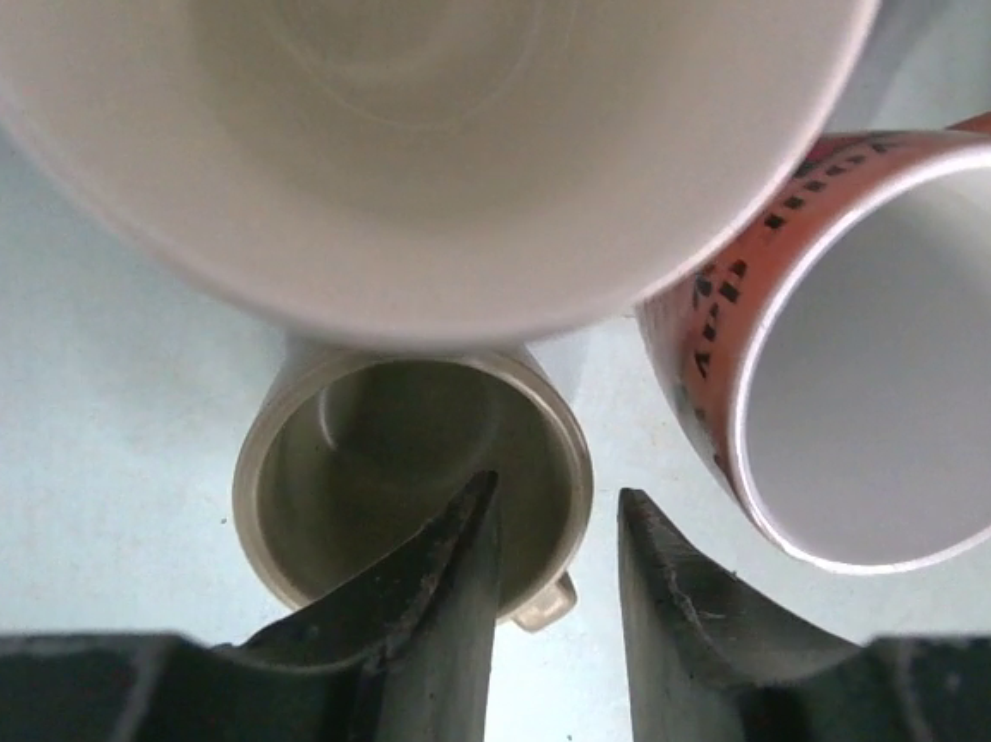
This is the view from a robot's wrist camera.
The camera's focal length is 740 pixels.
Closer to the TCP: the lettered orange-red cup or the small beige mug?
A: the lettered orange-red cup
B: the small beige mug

B

